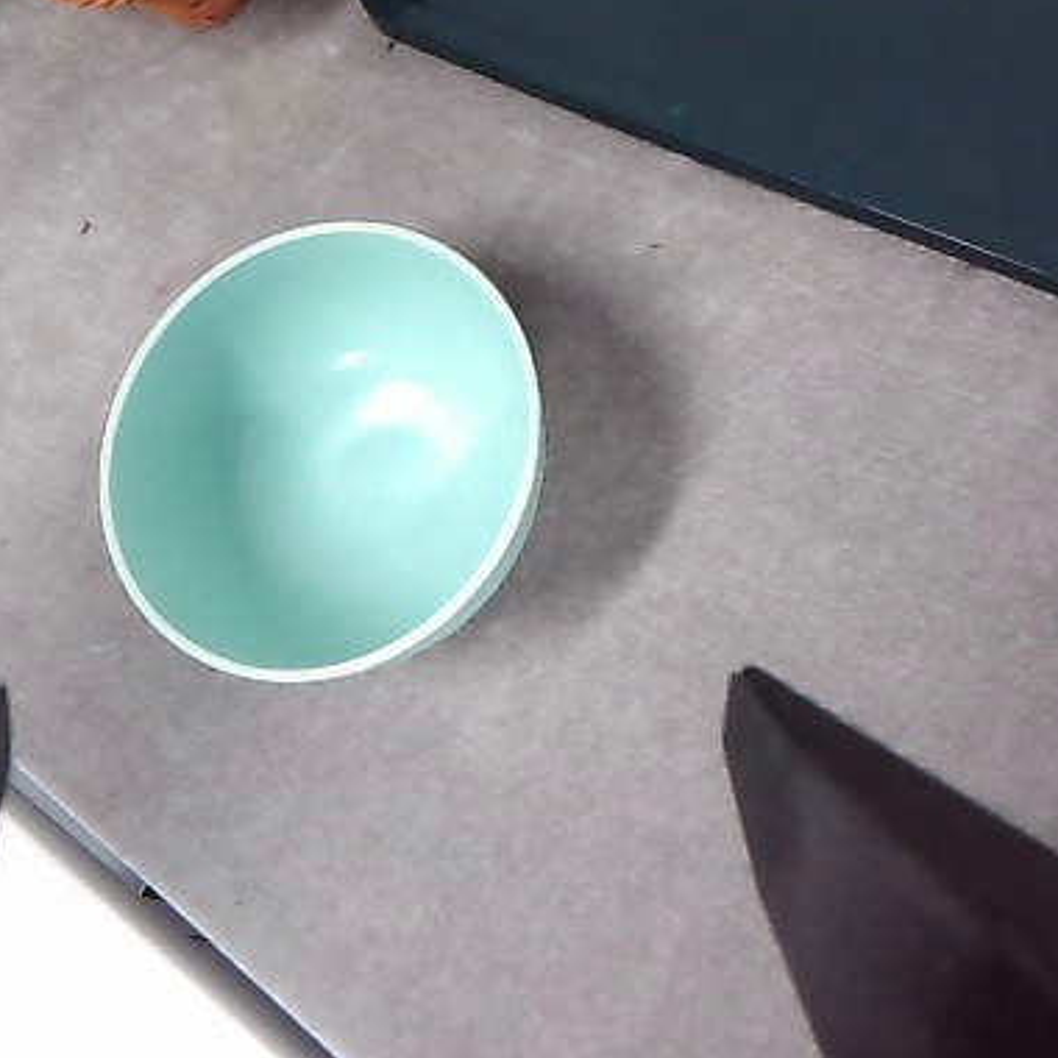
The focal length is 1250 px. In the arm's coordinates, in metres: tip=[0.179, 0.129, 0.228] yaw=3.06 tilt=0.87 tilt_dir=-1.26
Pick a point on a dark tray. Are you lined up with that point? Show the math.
Dark tray: pixel (817, 1)
Going straight down, the gripper lands at: (721, 869)
Offset right in the image ≈ 0.052 m
Offset up in the image ≈ 0.230 m
Image right, in the arm's axes = (cos(yaw), sin(yaw)) = (cos(3.06), sin(3.06)) = (-0.997, 0.082)
Image up, in the arm's axes = (-sin(yaw), cos(yaw)) = (-0.082, -0.997)
Move = offset right · image right + offset up · image up = 0.052 · (-0.997, 0.082) + 0.230 · (-0.082, -0.997) = (-0.071, -0.225) m
Target = tip + move = (0.179, 0.129) + (-0.071, -0.225) = (0.108, -0.096) m
Distance to move = √((-0.071)² + (-0.225)²) = 0.236 m
Lined up (within 0.02 m)? 0.236 ≥ 0.02, so no
